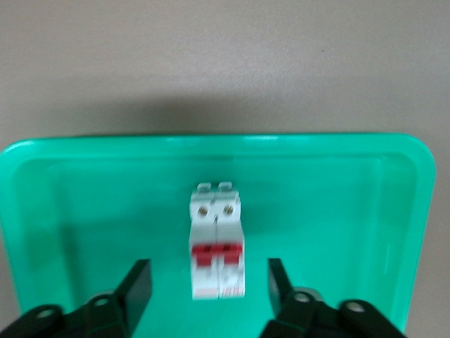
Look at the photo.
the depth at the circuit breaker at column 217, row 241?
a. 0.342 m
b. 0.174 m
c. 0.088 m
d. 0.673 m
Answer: b
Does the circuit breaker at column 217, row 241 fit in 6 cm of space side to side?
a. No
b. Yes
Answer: b
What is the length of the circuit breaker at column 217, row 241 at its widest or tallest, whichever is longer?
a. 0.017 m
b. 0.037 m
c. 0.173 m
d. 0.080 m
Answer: d
